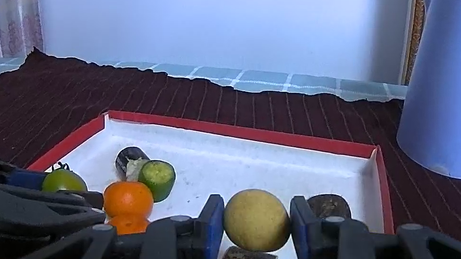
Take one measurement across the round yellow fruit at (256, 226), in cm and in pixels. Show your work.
Physical span ≈ 2.4 cm
Endpoints: (256, 189), (256, 251)
Apparent span = 251 − 189 = 62 px
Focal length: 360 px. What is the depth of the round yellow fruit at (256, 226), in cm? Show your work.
Depth = focal length × physical span ÷ apparent span = 360 × 2.4 ÷ 62 = 13.9 cm
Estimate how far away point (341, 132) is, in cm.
44.9
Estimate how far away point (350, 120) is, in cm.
47.8
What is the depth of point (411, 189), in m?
0.338
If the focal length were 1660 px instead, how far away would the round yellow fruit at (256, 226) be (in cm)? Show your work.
Depth = focal length × physical span ÷ apparent span = 1660 × 2.4 ÷ 62 = 64.3 cm
